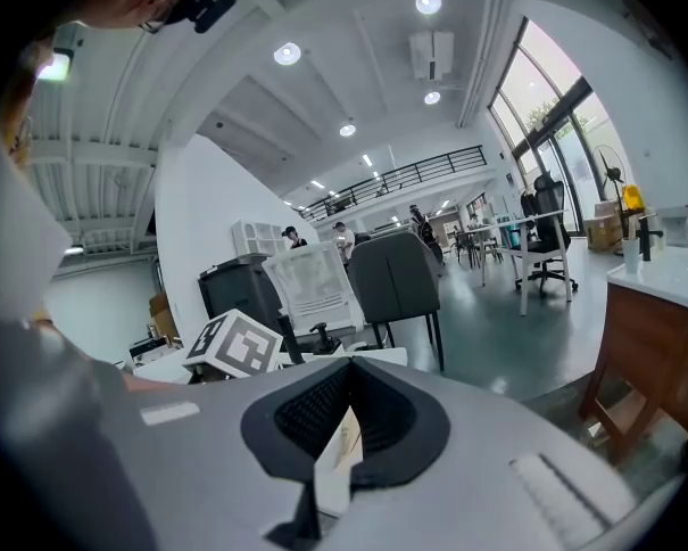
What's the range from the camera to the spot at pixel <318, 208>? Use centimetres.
About 657.7cm.
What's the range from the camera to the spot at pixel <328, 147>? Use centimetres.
About 526.4cm.
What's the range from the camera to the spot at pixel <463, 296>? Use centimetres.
About 181.0cm.
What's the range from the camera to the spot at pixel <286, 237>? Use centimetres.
About 334.1cm.
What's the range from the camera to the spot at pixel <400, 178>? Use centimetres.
About 524.9cm.
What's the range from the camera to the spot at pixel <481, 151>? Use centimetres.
About 378.3cm.
